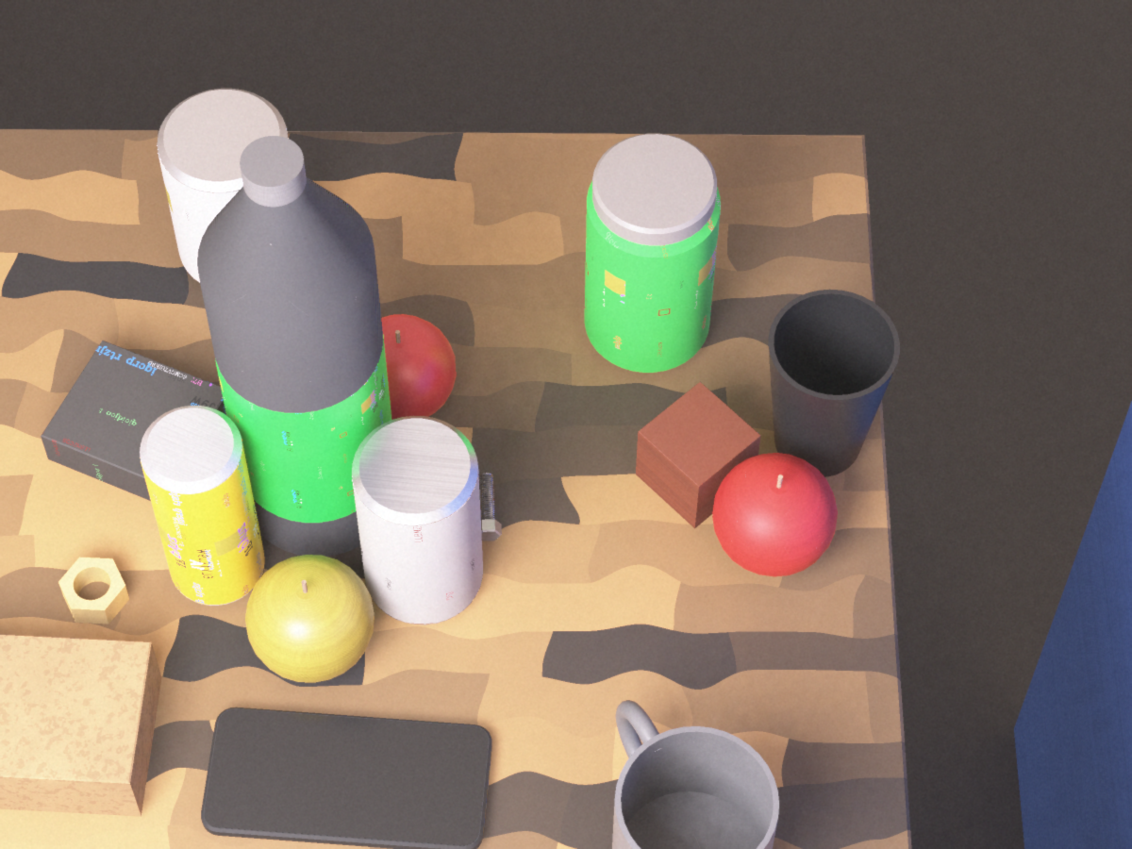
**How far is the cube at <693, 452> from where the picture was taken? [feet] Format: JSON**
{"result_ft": 4.8}

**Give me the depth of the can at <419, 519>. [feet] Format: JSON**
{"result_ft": 4.5}

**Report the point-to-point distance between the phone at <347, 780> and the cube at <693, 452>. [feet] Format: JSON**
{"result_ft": 0.9}

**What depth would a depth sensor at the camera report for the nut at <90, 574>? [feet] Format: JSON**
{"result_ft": 4.8}

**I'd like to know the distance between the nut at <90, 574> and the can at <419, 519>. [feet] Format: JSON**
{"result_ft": 0.7}

